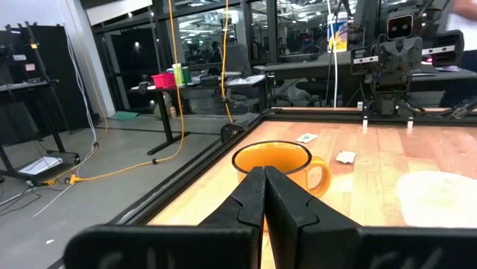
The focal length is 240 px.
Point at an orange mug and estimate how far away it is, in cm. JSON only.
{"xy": [285, 155], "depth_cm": 38.5}
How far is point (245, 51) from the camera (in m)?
2.840
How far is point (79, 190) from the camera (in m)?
2.365
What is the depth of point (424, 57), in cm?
48.2
